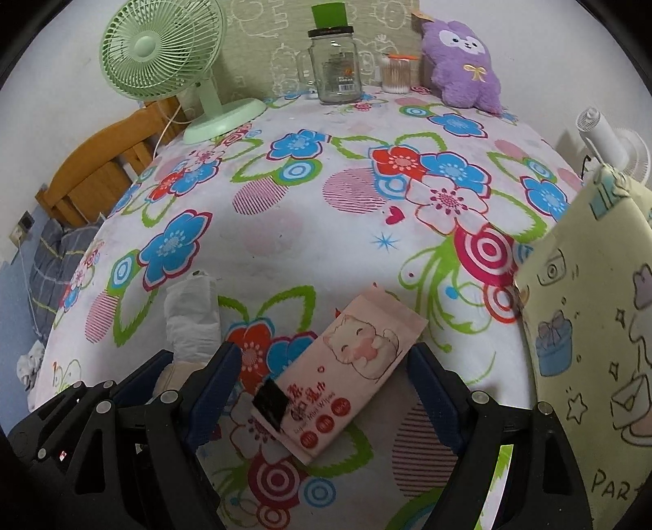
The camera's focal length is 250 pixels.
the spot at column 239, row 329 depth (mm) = 145
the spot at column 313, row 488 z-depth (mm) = 89
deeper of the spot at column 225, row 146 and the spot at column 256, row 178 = spot at column 225, row 146
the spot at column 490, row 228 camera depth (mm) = 156
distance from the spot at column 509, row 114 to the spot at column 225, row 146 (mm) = 511
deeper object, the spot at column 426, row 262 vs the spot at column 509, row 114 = spot at column 509, row 114
